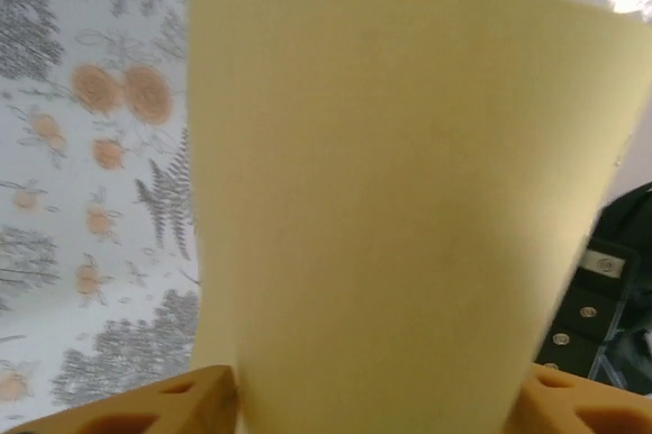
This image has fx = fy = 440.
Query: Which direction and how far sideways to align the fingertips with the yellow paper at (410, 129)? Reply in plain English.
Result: To line the gripper up with the yellow paper, it needs to move 5 mm to the right.
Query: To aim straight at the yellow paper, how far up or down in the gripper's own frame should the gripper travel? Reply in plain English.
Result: To line the gripper up with the yellow paper in its own frame, it must move 58 mm up.
